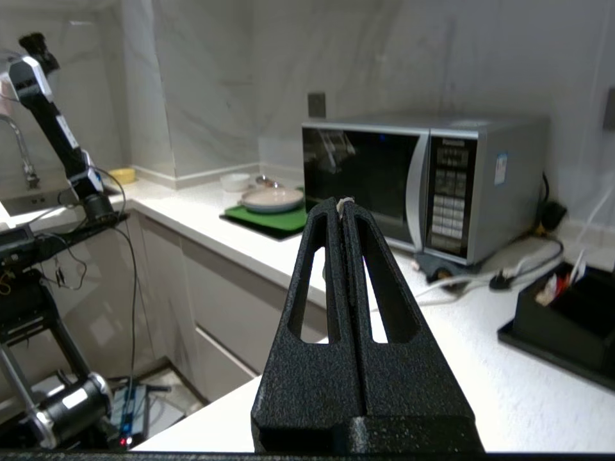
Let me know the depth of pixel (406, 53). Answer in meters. The camera is 1.20 meters from pixel (406, 53).
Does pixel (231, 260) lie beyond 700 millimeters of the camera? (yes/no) yes
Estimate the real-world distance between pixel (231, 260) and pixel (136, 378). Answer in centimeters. 99 centimeters
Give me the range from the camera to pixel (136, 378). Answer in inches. Depth: 70 inches.
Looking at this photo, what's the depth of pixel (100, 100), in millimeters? Depth: 1872 millimeters.
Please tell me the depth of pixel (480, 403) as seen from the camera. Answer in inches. Estimated at 21 inches.
